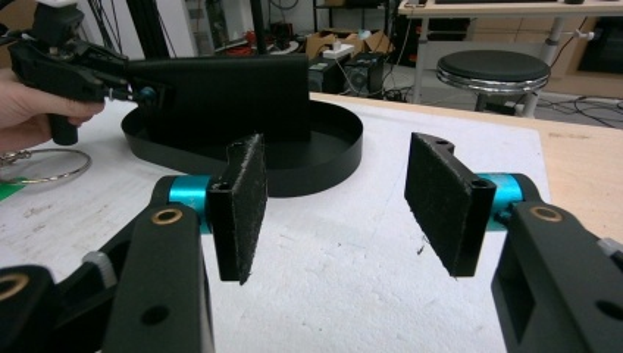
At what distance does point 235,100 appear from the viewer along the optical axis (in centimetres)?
33.9

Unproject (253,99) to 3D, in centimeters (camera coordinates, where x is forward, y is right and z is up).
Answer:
(33.7, -6.1, 8.1)

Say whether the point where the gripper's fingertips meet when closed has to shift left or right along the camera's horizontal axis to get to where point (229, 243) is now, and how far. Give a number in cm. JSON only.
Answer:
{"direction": "left", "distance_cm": 2.9}

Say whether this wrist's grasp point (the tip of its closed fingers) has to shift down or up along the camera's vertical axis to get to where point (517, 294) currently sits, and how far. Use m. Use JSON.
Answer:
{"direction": "down", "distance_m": 0.021}

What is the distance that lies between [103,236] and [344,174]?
20.7 centimetres

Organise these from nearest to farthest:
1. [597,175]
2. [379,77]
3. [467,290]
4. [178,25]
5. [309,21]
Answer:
1. [467,290]
2. [597,175]
3. [379,77]
4. [178,25]
5. [309,21]

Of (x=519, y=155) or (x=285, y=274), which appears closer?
(x=285, y=274)

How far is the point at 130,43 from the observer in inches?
67.97

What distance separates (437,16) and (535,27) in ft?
2.285

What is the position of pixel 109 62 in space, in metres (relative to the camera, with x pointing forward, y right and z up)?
(0.319, -0.203, 0.114)

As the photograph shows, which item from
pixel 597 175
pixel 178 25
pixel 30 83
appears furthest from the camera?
pixel 178 25

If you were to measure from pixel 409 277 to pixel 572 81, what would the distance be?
8.030 ft

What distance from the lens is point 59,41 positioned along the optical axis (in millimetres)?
288

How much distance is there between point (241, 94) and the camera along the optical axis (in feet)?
1.098

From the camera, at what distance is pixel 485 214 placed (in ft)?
0.255

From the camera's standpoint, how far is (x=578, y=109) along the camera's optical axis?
1854 mm

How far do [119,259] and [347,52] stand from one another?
1.920 meters

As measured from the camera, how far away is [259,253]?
23.0 cm

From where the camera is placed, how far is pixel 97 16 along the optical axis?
1417mm

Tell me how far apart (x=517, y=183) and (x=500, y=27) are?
6.282 feet

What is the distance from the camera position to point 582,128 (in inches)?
15.53

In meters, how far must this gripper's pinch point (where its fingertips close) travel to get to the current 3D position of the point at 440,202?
0.035

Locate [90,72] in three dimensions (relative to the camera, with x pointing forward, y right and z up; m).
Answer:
(0.293, -0.205, 0.095)

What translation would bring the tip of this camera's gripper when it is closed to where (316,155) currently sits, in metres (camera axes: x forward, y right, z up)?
(0.230, -0.003, 0.029)

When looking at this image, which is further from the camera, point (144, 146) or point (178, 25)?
point (178, 25)

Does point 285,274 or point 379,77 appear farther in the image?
point 379,77

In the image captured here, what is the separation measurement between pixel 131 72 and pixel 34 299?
32.8 centimetres
